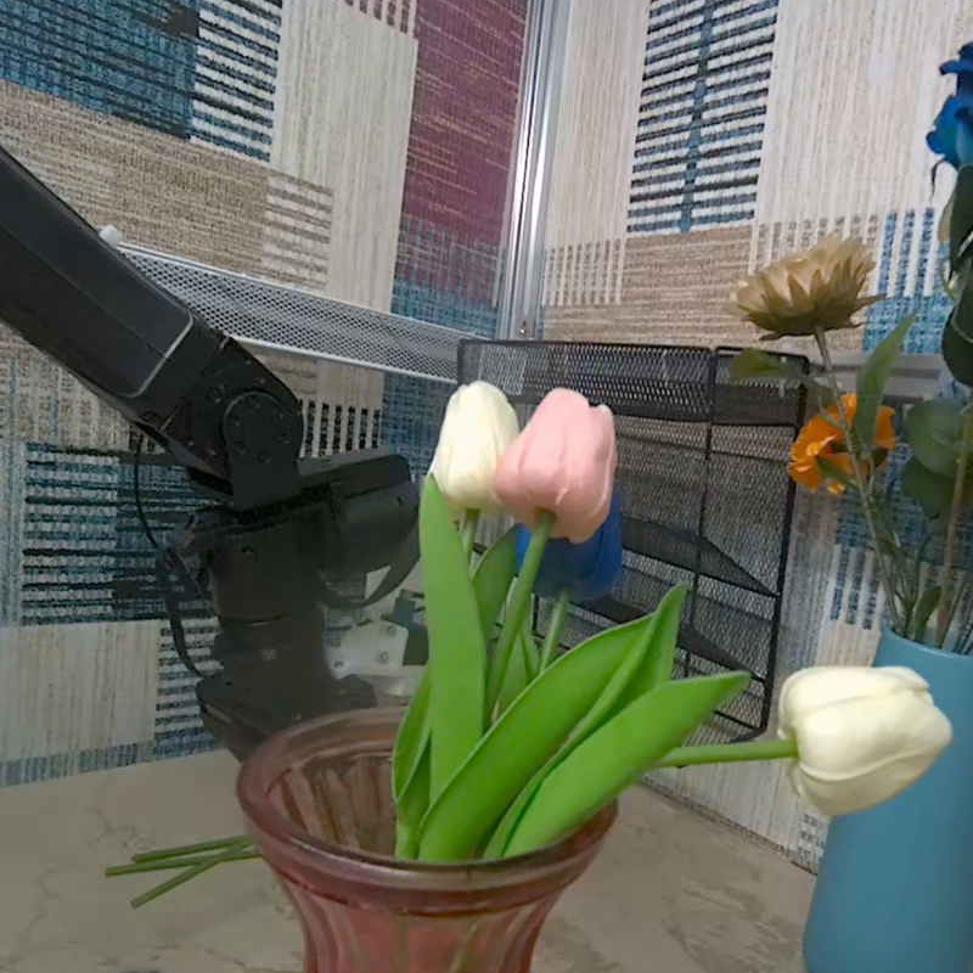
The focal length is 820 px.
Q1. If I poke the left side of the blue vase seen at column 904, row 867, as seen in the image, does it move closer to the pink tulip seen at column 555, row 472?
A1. No

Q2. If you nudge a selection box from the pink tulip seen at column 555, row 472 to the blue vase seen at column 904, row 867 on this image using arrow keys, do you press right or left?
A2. Right

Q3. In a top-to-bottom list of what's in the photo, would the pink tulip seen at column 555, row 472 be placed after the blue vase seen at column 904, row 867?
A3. No

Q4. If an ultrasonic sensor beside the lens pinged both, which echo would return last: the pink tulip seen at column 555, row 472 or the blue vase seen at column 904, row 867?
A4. The blue vase

